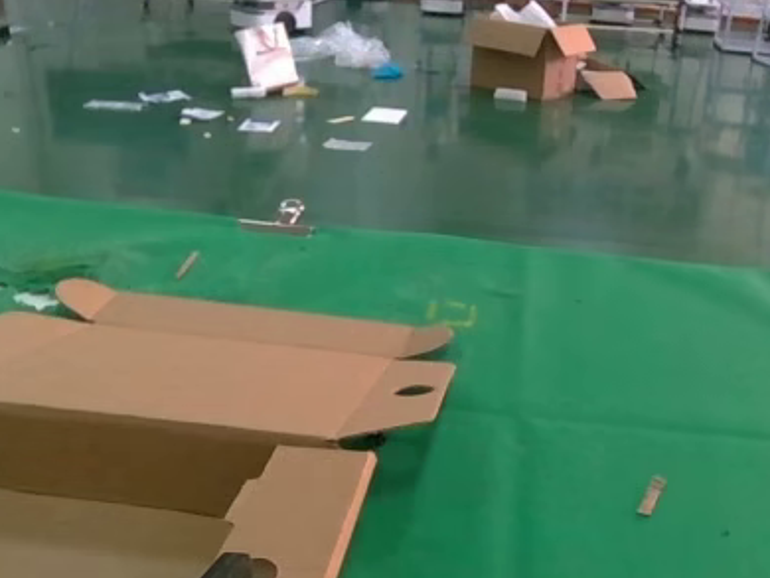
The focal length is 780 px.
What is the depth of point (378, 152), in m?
3.271
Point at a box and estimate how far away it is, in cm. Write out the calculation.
Location: (524, 58)
Edges: (472, 54), (578, 65)
Apparent size = √((578 − 472)² + (65 − 54)²) = 107 px
True size ≈ 57.8 cm
Depth = focal length × true size / apparent size = 780 × 57.8 / 107 = 421.3 cm
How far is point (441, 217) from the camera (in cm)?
274.6
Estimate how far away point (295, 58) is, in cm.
438.3
